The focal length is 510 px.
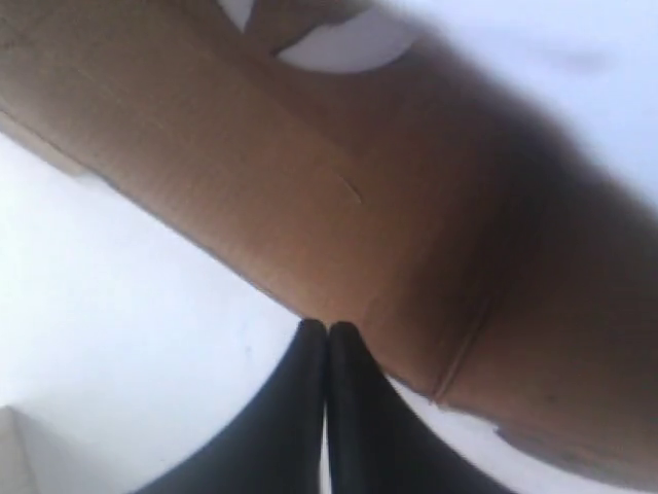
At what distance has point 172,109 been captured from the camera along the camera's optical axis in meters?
0.156

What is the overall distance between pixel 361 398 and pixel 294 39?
0.405 ft

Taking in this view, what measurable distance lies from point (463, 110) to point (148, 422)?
0.140 meters

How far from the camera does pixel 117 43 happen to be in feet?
0.513

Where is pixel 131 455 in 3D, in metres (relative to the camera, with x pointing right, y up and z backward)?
(-0.054, -0.063, -0.140)

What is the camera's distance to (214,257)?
0.155m

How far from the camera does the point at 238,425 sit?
0.075 metres

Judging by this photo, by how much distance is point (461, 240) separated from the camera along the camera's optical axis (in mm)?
167

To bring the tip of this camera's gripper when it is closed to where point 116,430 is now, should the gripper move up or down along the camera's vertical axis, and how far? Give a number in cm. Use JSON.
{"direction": "down", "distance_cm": 2.4}

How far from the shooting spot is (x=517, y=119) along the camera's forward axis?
0.180 m

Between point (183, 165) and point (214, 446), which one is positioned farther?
point (183, 165)

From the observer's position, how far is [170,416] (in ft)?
0.474

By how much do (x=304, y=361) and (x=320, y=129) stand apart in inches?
3.53

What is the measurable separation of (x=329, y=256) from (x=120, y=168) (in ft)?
0.222

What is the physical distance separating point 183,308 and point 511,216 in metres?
0.111

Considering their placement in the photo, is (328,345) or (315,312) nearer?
(328,345)

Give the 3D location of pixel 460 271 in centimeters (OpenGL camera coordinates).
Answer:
(4.3, -1.5, -16.5)

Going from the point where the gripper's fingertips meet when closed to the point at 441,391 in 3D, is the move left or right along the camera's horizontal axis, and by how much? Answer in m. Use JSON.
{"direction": "right", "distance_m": 0.036}

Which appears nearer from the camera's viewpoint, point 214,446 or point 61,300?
point 214,446

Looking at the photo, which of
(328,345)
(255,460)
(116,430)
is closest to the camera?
(255,460)

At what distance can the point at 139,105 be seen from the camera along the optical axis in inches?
6.09

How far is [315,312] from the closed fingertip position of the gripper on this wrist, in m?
0.036

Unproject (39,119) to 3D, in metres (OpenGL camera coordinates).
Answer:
(-0.084, 0.031, -0.149)

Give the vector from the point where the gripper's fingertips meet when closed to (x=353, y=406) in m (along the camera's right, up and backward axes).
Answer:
(0.005, 0.003, 0.039)

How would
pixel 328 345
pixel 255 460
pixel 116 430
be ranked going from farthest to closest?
pixel 116 430
pixel 328 345
pixel 255 460

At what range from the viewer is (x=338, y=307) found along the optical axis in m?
0.156

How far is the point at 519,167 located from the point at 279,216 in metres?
0.086
